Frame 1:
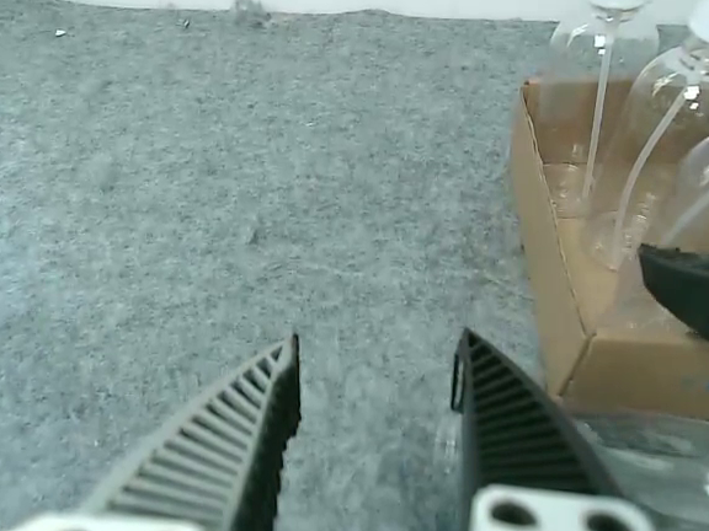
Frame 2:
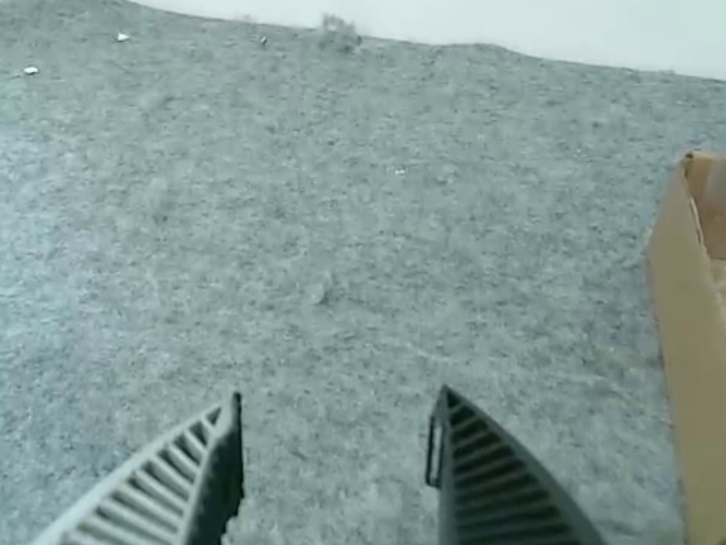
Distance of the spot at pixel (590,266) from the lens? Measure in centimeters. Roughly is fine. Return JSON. {"value_cm": 32}
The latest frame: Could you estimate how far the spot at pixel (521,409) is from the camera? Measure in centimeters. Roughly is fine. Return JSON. {"value_cm": 27}
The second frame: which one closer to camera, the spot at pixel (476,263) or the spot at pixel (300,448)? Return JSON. {"value": "spot at pixel (300,448)"}
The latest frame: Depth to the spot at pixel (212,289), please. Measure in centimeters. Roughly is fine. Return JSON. {"value_cm": 31}
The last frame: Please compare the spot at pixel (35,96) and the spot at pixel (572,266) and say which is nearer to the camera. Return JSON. {"value": "spot at pixel (572,266)"}
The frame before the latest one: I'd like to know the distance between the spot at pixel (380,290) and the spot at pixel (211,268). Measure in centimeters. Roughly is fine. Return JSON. {"value_cm": 8}
